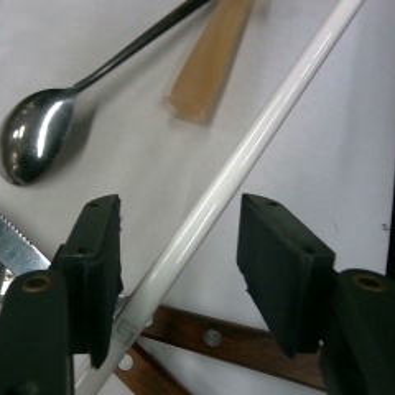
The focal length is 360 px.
Depth of the steel spoon at (36, 137) from the viewer?
15.9 cm
Give me the depth of the spot at (55, 106).
15.9 cm
How far would I have to move to get from the spot at (55, 106) to the steel spoon at (36, 137) in a straight line?
1.7 cm
what is distance of the spot at (242, 89) to the camera
17.8 cm
How much distance separates the camera from the spot at (303, 348)?
7.7 cm
How far is the spot at (386, 211) from me, looking through this camera?
16.2 cm
